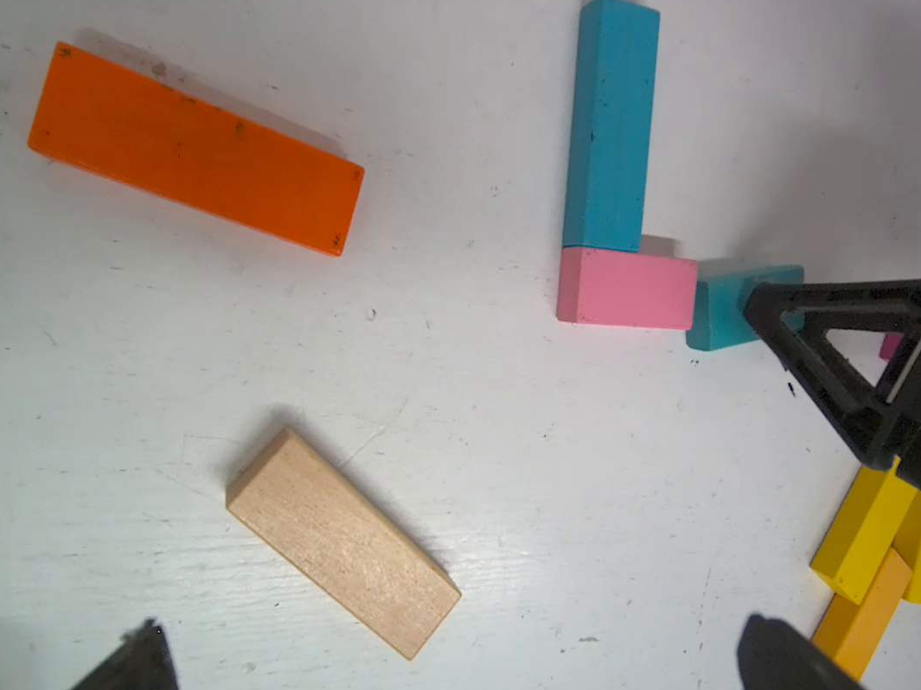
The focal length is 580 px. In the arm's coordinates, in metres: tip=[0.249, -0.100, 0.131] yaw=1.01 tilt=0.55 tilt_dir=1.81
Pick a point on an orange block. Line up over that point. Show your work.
Orange block: at (114, 125)
Going straight down, the gripper lands at: (332, 443)
Gap right in the picture ~ -0.061 m
Gap up in the picture ~ 0.097 m
Picture right, in the arm's axes = (cos(yaw), sin(yaw)) = (cos(1.01), sin(1.01)) = (0.532, 0.847)
Picture up, in the arm's axes = (-sin(yaw), cos(yaw)) = (-0.847, 0.532)
Move = gap right * picture right + gap up * picture up = -0.061 * (0.532, 0.847) + 0.097 * (-0.847, 0.532) = (-0.115, 0.000) m
New position = tip + move = (0.249, -0.100) + (-0.115, 0.000) = (0.134, -0.100) m
Length of the move = sqrt((-0.115)**2 + 0.000**2) = 0.115 m
Lined up already (within 0.02 m)? 0.115 >= 0.02, so no
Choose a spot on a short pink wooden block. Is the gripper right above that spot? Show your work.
Short pink wooden block: at (622, 288)
Going straight down, the gripper lands at: (332, 443)
Gap right in the picture ~ 0.114 m
Gap up in the picture ~ 0.050 m
Picture right, in the arm's axes = (cos(yaw), sin(yaw)) = (cos(1.01), sin(1.01)) = (0.532, 0.847)
Picture up, in the arm's axes = (-sin(yaw), cos(yaw)) = (-0.847, 0.532)
Move = gap right * picture right + gap up * picture up = 0.114 * (0.532, 0.847) + 0.050 * (-0.847, 0.532) = (0.018, 0.123) m
New position = tip + move = (0.249, -0.100) + (0.018, 0.123) = (0.267, 0.023) m
Length of the move = sqrt(0.018**2 + 0.123**2) = 0.124 m
Lined up (within 0.02 m)? 0.124 >= 0.02, so no
